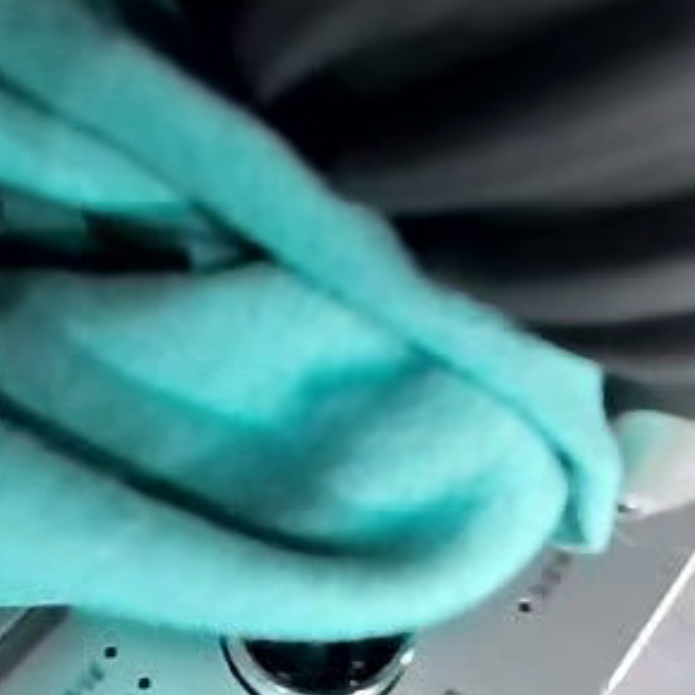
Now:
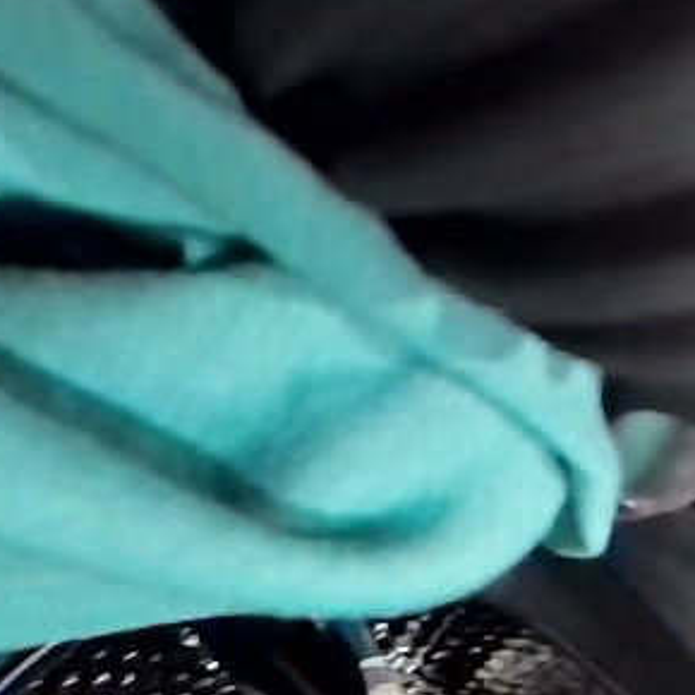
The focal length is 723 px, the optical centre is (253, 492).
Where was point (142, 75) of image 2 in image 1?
moved
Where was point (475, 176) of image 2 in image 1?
on the gripper
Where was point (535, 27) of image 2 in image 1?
on the gripper
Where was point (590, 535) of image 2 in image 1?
on the gripper
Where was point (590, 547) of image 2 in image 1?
on the gripper
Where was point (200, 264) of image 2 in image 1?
moved
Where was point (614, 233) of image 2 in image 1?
on the gripper
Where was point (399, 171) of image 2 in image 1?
on the gripper
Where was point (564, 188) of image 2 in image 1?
on the gripper
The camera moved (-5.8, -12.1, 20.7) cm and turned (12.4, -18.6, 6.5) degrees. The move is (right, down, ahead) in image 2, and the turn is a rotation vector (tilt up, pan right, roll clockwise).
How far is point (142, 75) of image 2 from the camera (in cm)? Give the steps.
Same point in image 1: it moved, so can't triangulate
Depth ~ 6.5 cm
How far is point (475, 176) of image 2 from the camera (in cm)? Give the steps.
Same point in image 1: it moves with the camera, so can't triangulate
Depth ~ 6.4 cm
